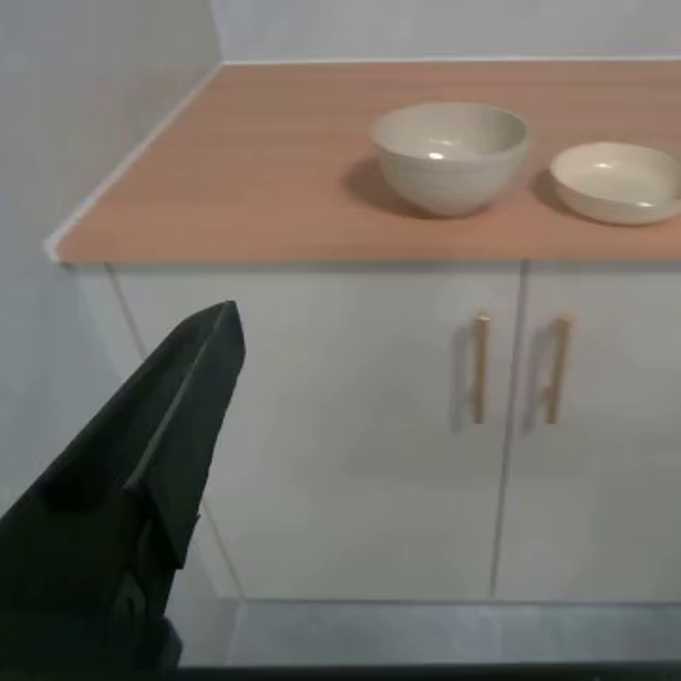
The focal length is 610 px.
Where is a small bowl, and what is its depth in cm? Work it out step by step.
Location: (460, 171)
Endpoints: (379, 159), (523, 159)
Span in pixels = 523 - 379 = 144 px
Actual span: about 11.8 cm
Depth = focal length * actual span / span in pixels = 610 * 11.8 / 144 = 50.0 cm
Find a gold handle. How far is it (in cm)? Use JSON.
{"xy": [562, 324], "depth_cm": 56.6}
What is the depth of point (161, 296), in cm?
54.1
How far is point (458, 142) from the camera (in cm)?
58.4
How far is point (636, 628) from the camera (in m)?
0.978
